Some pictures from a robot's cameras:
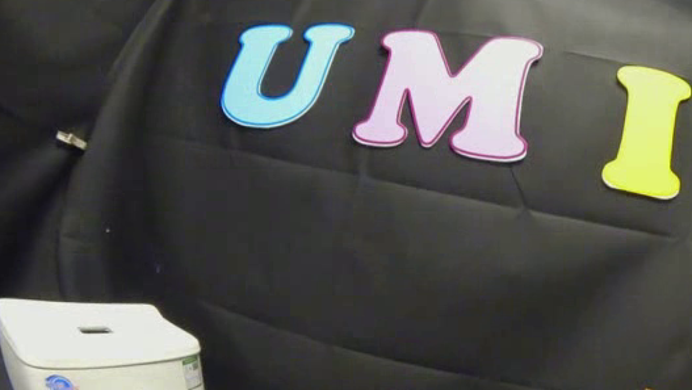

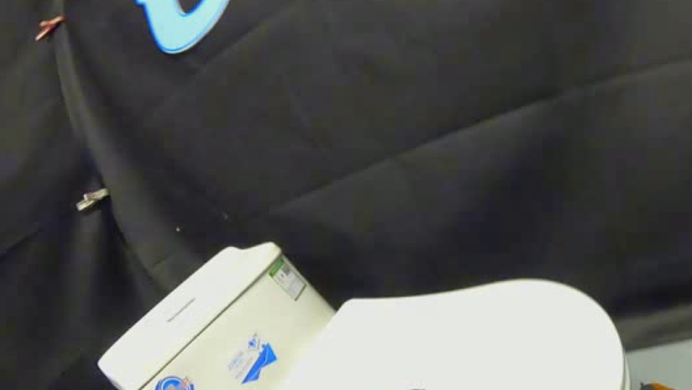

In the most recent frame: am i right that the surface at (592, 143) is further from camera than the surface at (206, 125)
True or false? false
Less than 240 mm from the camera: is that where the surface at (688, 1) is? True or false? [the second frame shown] false
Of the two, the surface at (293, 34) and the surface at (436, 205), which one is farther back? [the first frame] The surface at (293, 34), by depth.
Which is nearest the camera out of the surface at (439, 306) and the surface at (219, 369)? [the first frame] Going with the surface at (439, 306).
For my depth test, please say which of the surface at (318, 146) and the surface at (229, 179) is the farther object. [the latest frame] That's the surface at (229, 179).
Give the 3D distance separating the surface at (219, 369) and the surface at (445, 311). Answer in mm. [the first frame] Around 549 mm, point to point.
